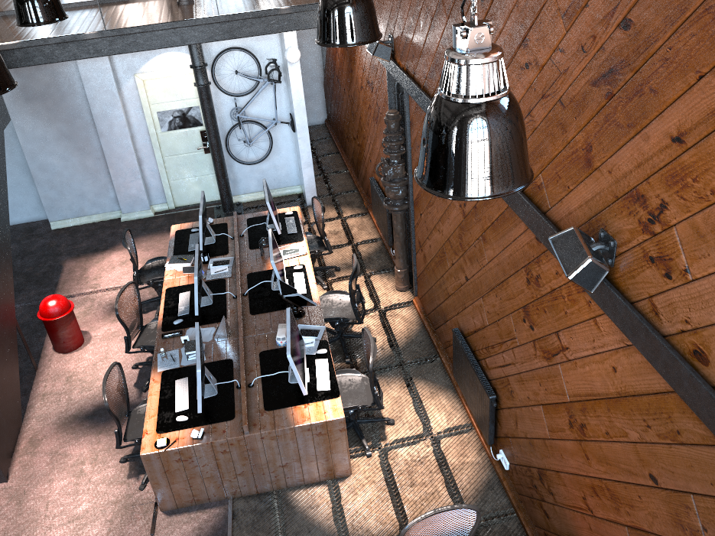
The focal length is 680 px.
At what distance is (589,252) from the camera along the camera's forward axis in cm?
341

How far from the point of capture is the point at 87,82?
980 cm

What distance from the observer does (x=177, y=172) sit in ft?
35.9

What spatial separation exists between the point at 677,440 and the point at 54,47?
8.11m

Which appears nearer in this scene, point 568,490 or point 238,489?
point 568,490

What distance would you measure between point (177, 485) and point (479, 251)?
3.31 metres

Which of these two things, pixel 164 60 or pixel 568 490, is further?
pixel 164 60

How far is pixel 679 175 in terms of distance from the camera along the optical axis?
2.82 meters

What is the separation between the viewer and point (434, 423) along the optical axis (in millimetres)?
6713

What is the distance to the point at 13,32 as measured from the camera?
26.4 feet

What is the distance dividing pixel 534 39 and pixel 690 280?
1.76 m

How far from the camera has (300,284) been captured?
7.62 m

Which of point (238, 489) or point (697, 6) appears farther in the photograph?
point (238, 489)

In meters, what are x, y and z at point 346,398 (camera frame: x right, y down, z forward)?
(-0.10, 1.24, 6.45)

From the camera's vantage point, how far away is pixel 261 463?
5.99 m

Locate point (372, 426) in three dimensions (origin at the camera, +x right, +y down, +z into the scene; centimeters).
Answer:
(15, 157, 676)

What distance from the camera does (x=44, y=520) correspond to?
6121 mm

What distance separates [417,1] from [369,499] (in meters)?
4.49

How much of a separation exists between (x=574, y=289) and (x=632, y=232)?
0.80 meters

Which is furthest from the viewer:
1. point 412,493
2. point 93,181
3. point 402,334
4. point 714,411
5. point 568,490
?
point 93,181

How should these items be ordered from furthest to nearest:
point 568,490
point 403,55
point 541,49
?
point 403,55, point 568,490, point 541,49

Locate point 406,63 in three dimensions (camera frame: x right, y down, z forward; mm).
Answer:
(498, -2085, 6872)

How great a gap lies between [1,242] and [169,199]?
3.77 metres
